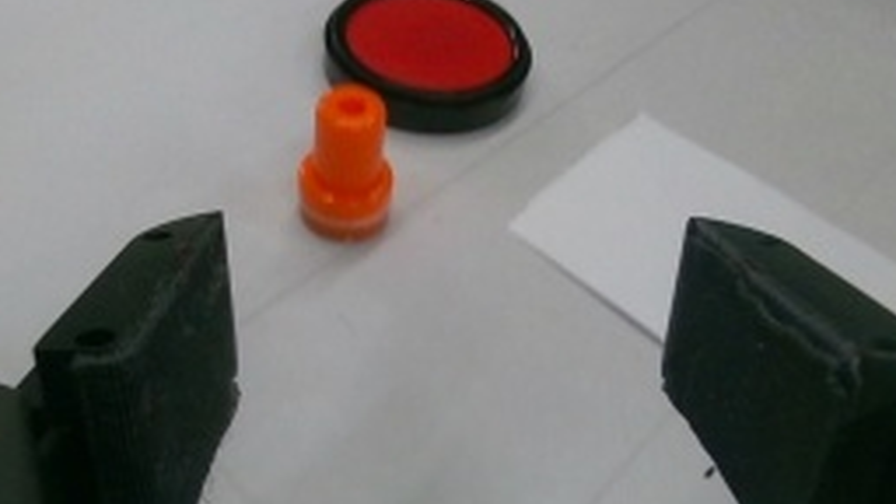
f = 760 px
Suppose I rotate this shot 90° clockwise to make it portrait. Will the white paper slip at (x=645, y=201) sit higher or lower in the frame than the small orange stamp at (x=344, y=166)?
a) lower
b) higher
a) lower

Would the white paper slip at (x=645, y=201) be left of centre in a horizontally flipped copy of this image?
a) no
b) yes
b) yes

